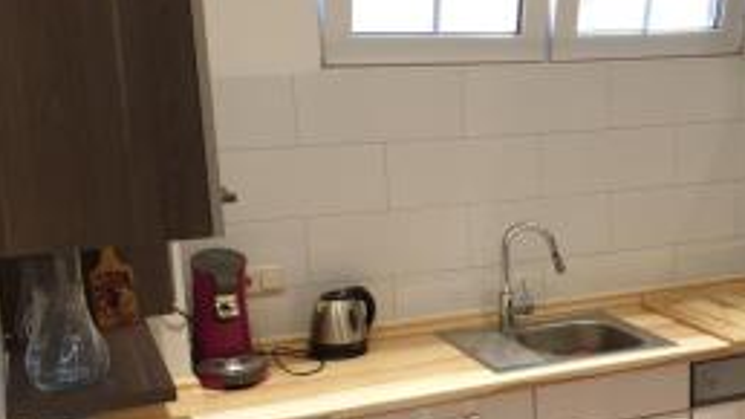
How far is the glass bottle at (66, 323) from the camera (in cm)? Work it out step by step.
Opposite edges: (50, 258), (82, 388)
Real size ~ 20.4 cm
Size in the image = sqrt((82 - 50)**2 + (388 - 258)**2) = 134 px
Focal length ~ 1110 px
Depth = focal length * real size / size in the image = 1110 * 20.4 / 134 = 169.0 cm
